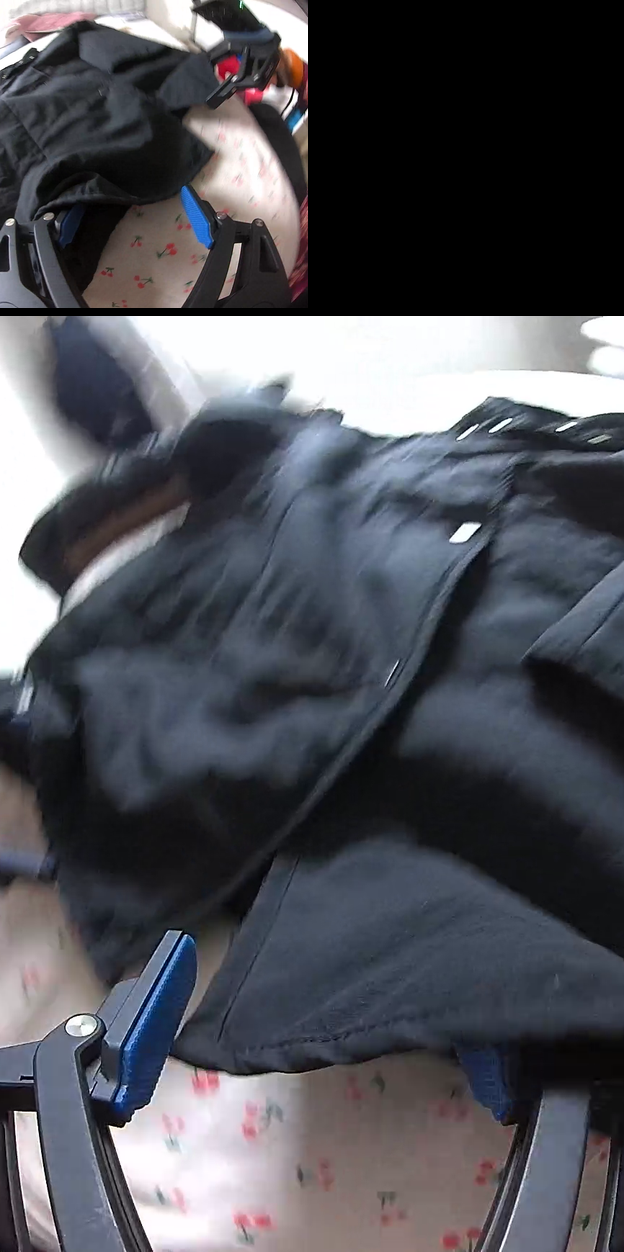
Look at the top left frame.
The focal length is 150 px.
Operator: Say whether the cherry-print sheet near [154, 255] is located less than 4.6 centimeters from the camera that shot this.
Robot: No
Operator: What's the depth to the spot at pixel [236, 114]? Tell me briefly.
Robot: Its depth is about 26.3 centimeters.
Operator: How much farther into the scene does the spot at pixel [183, 177] lie than the spot at pixel [143, 263]? Tell me briefly.
Robot: By about 5.8 centimeters.
